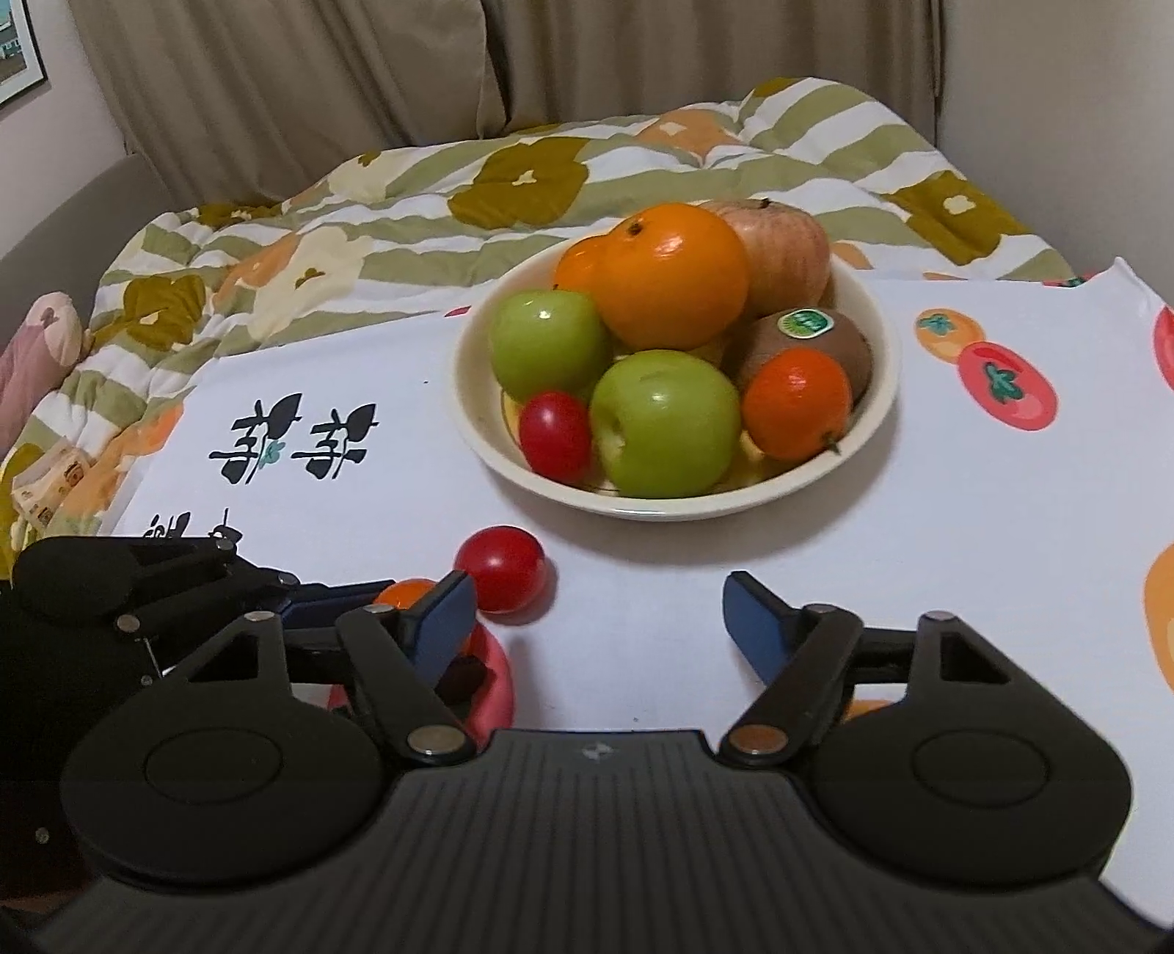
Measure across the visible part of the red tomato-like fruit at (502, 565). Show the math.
Actual size ≈ 3.0 cm
Edge pixels: (482, 530), (526, 605)
Size in pixels = √((526 - 482)² + (605 - 530)²) = 87 px
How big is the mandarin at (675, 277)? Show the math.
Actual size ≈ 5.8 cm
Edge pixels: (592, 277), (749, 277)
Size in pixels = 749 - 592 = 157 px
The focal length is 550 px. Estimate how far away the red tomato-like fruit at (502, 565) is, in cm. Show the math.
Distance = focal length × actual size / size in pixels = 550 × 3.0 / 87 = 19.0 cm
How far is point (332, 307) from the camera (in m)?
0.728
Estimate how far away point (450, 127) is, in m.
1.035
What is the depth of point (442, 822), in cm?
4.3
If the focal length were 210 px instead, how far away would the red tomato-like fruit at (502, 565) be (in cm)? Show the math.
Distance = focal length × actual size / size in pixels = 210 × 3.0 / 87 = 7.2 cm
